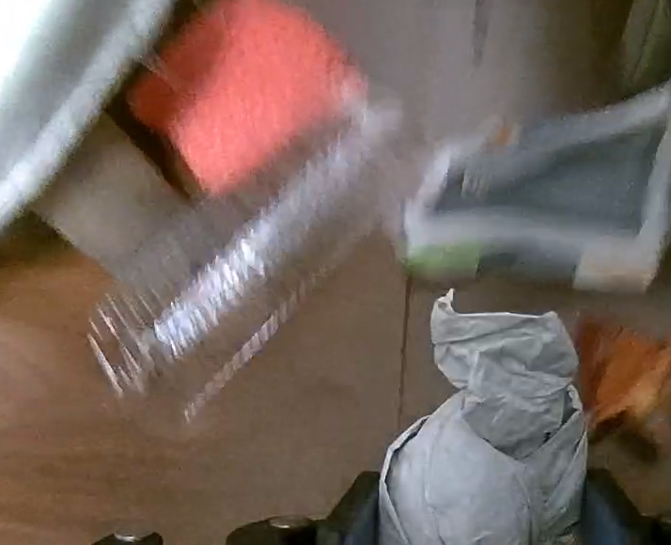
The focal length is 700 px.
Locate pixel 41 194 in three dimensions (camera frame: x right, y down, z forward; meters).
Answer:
(-0.109, -0.029, 0.242)

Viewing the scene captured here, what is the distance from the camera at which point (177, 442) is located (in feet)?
1.002

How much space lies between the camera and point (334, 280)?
305 millimetres

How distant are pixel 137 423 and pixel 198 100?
15.1 centimetres

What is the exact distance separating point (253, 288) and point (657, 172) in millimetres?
176

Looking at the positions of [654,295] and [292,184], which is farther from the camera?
[292,184]

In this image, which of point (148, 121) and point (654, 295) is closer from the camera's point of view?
point (654, 295)

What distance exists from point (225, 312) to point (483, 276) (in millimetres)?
113

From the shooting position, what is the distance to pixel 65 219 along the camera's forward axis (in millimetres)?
261

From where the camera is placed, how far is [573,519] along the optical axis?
0.425ft

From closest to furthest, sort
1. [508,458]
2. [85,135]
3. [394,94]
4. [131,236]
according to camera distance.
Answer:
[508,458] < [85,135] < [131,236] < [394,94]

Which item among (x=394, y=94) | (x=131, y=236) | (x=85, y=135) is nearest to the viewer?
(x=85, y=135)

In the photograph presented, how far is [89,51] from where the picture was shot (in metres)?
0.194

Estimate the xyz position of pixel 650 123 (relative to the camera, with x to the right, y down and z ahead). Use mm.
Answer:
(115, -58, 240)

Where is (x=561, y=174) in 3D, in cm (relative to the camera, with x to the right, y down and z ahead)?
(8.4, -3.8, 25.3)

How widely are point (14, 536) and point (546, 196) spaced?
0.984 feet

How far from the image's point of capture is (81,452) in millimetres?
316

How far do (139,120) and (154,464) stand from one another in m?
0.162

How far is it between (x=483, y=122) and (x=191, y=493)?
0.212 metres

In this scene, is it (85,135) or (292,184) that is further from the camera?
(292,184)

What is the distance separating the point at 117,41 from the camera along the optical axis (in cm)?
20.3

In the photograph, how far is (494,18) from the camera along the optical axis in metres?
0.326

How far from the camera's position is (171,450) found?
1.002 feet
